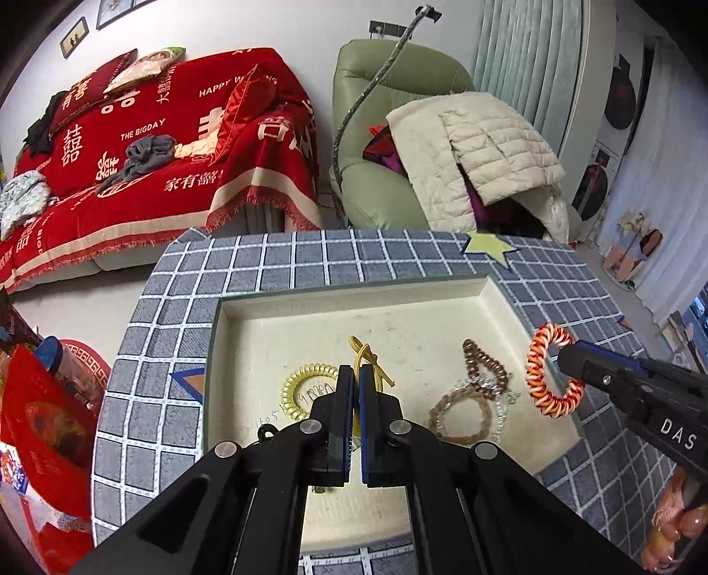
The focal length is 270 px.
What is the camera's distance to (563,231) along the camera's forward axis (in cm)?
64.8

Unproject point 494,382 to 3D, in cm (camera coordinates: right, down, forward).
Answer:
(12.1, 7.0, 21.1)

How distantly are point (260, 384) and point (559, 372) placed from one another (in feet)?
1.002

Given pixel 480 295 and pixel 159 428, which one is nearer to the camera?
pixel 159 428

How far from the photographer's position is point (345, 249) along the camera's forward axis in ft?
1.141

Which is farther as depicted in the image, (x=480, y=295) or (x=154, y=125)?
(x=154, y=125)

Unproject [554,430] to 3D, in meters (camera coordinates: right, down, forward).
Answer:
(0.190, 0.123, 0.190)

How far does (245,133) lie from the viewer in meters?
0.642

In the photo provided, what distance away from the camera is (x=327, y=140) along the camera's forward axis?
1.339 m

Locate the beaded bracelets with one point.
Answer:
[476,398]

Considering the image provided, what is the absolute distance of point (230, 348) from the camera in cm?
22.8

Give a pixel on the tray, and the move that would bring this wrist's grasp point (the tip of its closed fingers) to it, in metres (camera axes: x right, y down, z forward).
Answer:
(496,290), offset (0.157, -0.049, 0.149)

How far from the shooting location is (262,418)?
19.0cm

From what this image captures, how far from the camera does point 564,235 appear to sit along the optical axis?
2.155ft

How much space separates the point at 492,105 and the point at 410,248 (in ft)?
2.096

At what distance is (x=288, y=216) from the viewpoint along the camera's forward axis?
84.1 cm

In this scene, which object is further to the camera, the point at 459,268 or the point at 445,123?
the point at 445,123

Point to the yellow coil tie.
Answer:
[301,392]

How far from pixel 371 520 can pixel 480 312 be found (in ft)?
0.803

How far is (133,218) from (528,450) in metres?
1.177
